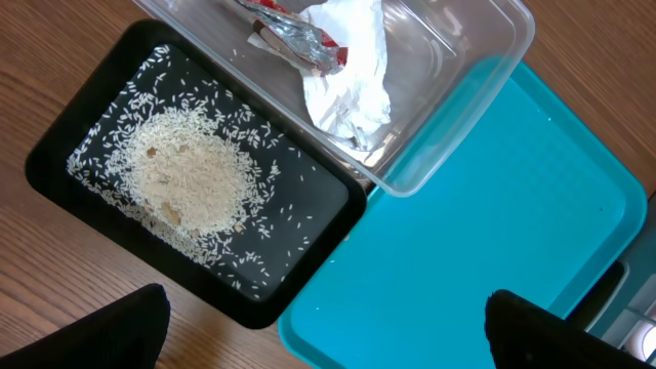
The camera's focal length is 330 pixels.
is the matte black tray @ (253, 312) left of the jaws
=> yep
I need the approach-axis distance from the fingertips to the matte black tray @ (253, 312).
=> 200 mm
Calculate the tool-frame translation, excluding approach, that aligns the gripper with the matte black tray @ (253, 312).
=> left 84 mm; down 217 mm
